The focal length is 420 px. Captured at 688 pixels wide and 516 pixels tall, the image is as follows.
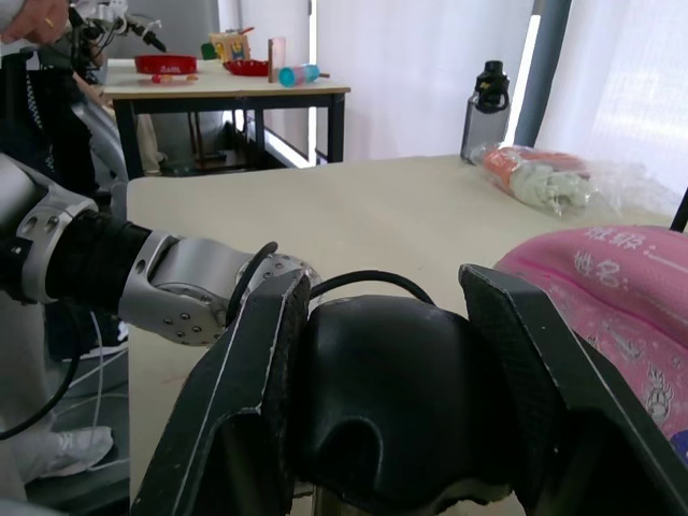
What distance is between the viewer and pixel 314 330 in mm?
82

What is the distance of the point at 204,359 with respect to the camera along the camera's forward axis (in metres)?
0.065

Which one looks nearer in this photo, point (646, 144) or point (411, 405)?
point (411, 405)

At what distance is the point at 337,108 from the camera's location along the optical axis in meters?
1.509

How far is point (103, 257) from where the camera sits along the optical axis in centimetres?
25.5

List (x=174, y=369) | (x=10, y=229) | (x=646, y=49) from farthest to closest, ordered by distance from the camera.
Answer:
(x=646, y=49)
(x=174, y=369)
(x=10, y=229)

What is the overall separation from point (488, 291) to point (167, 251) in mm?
236

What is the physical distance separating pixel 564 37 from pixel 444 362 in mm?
1065

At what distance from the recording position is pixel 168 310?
257mm

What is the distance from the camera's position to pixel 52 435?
93.5 cm

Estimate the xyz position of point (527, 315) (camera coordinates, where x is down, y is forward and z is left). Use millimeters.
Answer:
(10, 68, -29)

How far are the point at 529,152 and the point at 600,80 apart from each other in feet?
0.852

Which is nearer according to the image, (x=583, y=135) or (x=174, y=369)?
(x=174, y=369)

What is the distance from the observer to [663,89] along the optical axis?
73.9 cm

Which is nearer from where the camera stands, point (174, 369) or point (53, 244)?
point (53, 244)

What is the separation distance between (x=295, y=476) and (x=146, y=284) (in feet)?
0.711

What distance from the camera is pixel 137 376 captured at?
329 mm

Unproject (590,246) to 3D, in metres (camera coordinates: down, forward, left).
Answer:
(-0.005, 0.236, -0.138)

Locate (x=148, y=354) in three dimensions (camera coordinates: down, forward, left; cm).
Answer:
(8.4, 35.3, 16.9)

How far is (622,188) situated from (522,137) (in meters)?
0.459

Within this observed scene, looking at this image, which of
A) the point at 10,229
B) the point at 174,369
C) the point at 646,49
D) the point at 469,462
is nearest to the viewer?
the point at 469,462

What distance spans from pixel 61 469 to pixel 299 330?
114.4 cm

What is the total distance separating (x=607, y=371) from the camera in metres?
0.061
